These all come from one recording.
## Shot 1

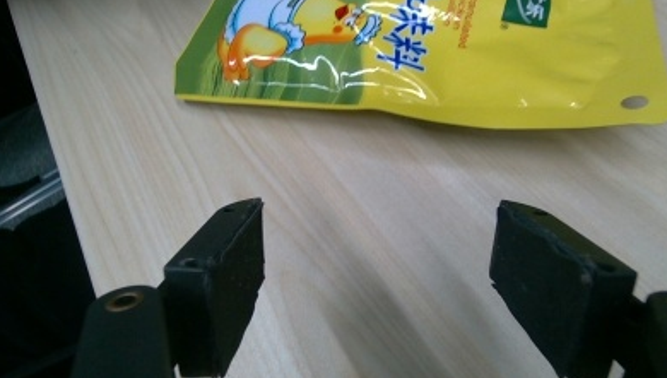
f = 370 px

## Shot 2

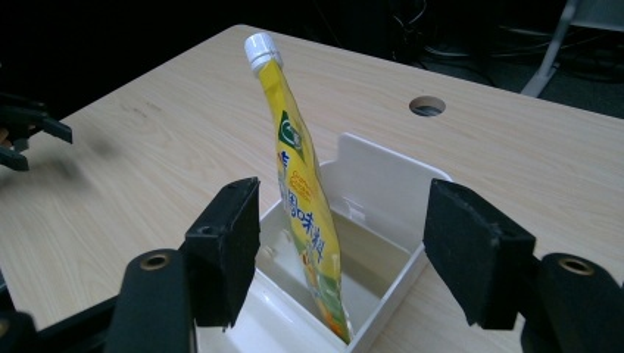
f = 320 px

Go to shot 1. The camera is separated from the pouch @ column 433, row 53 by six inches.
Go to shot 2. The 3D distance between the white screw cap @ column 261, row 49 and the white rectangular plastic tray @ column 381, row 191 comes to seven inches.
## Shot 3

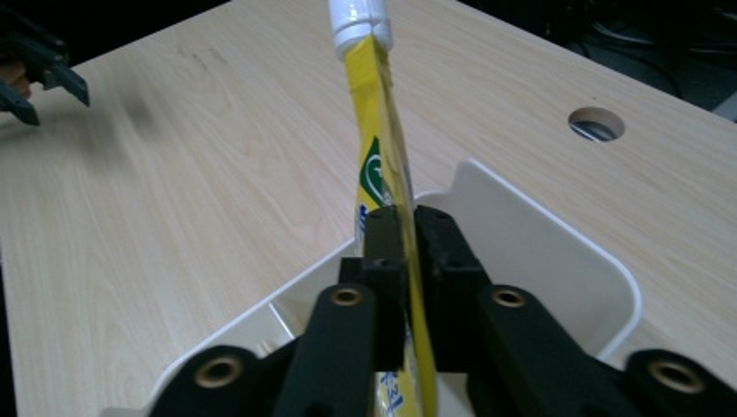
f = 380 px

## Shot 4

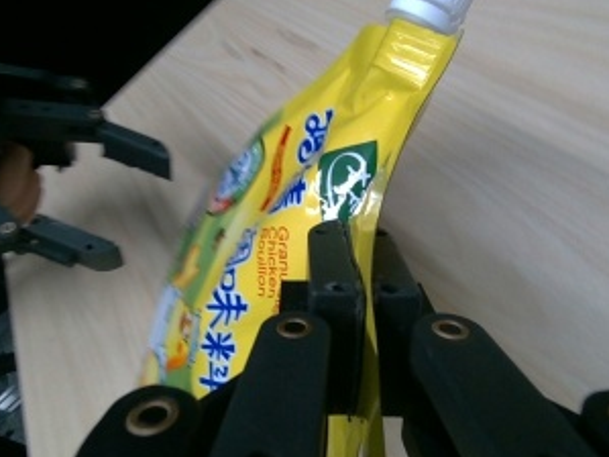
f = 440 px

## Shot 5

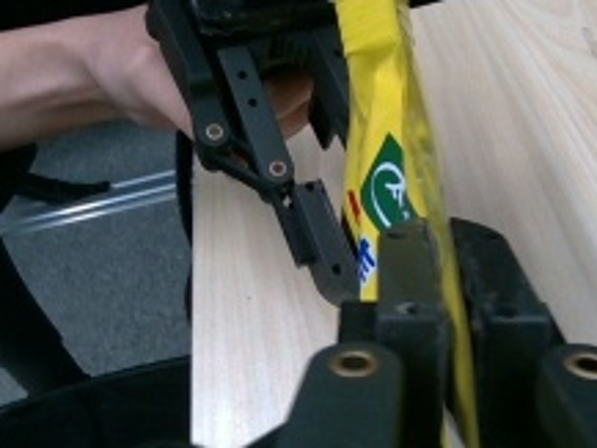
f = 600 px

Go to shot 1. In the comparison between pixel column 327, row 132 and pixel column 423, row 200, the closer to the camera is pixel column 423, row 200.
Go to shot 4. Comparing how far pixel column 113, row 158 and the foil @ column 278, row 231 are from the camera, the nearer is the foil @ column 278, row 231.
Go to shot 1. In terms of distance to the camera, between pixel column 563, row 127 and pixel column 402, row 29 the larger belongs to pixel column 402, row 29.
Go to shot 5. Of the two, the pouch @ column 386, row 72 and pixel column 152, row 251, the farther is pixel column 152, row 251.
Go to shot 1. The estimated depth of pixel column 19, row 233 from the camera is twelve inches.
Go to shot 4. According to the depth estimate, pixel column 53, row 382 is ten inches from the camera.
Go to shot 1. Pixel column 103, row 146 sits eight inches from the camera.
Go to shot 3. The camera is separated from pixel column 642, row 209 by twelve inches.
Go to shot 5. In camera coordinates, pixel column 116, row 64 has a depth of eleven inches.
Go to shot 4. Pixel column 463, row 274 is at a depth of seven inches.
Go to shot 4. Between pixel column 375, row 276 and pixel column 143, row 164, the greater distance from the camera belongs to pixel column 143, row 164.
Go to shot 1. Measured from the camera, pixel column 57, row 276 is ten inches away.
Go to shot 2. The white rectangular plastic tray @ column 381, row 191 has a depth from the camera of twelve inches.
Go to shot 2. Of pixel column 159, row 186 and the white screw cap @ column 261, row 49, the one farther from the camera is pixel column 159, row 186.
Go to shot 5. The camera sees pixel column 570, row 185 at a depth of twelve inches.
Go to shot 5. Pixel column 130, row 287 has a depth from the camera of forty-six inches.
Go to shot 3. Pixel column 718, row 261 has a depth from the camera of eleven inches.
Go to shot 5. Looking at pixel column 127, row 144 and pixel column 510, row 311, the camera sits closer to pixel column 510, row 311.
